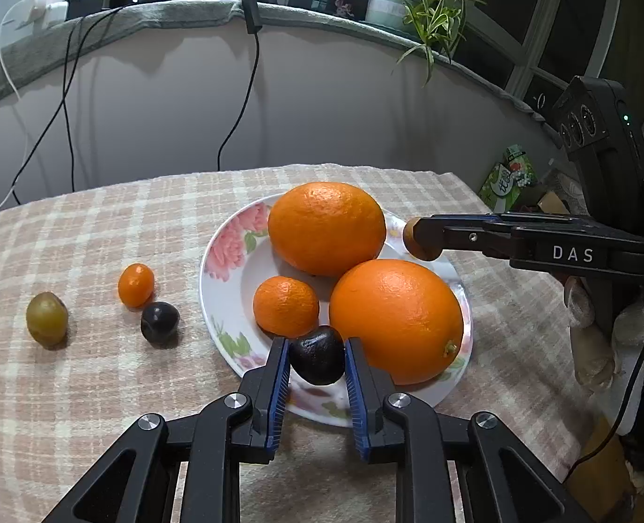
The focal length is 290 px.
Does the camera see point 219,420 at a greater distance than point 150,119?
No.
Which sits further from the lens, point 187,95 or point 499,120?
point 499,120
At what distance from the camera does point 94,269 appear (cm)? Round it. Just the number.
16
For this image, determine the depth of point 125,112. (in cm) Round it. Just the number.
30
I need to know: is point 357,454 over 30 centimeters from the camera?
No.
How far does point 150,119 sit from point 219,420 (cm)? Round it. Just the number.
42
